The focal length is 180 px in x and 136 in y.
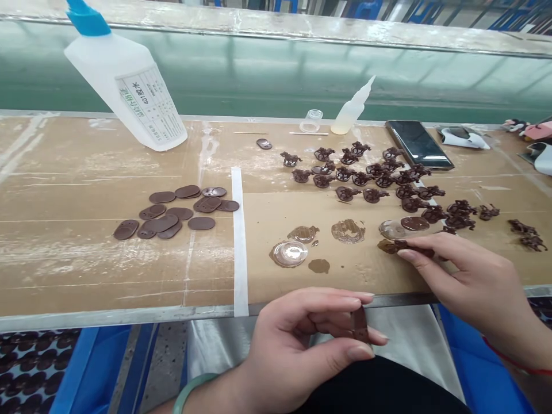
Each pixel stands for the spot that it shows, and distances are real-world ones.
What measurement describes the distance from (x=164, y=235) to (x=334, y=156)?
0.33 m

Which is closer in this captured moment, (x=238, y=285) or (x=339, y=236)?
(x=238, y=285)

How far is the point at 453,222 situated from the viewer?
0.28 m

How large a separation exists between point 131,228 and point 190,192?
0.10 metres

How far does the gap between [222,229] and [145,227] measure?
9.7cm

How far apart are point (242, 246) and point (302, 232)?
0.267 ft

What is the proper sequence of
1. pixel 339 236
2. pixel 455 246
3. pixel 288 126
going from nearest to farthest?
1. pixel 455 246
2. pixel 339 236
3. pixel 288 126

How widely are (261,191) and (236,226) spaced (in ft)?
0.26

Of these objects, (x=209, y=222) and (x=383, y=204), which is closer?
(x=209, y=222)

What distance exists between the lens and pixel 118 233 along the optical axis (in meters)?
0.22

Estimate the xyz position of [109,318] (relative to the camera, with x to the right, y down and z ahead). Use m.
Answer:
(-0.171, 0.152, 0.177)

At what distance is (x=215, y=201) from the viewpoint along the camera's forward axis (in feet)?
0.83

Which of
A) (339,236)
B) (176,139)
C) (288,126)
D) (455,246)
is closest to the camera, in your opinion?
(455,246)

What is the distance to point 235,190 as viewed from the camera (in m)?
0.27

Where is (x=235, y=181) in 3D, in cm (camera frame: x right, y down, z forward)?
(-6.4, -5.4, 28.1)

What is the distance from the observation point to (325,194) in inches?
11.28

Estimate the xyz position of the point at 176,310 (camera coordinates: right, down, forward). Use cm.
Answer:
(-10.5, 14.5, 18.6)

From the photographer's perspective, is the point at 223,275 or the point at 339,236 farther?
the point at 339,236

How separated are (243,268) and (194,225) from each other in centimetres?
9.7

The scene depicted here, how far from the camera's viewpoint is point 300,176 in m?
0.28

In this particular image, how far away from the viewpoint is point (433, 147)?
1.205 feet

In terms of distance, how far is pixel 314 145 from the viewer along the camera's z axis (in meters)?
0.35

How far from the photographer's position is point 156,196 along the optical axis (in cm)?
24.7
